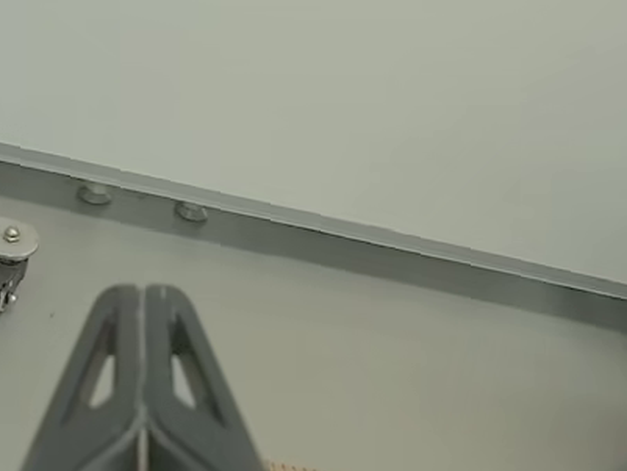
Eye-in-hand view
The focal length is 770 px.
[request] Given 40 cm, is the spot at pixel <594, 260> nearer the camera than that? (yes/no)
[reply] No
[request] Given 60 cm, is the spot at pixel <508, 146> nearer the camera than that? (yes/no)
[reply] No
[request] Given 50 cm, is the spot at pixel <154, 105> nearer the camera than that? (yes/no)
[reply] No
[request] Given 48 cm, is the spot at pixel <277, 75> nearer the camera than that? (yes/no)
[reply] No
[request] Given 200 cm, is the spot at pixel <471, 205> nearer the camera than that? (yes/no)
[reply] Yes
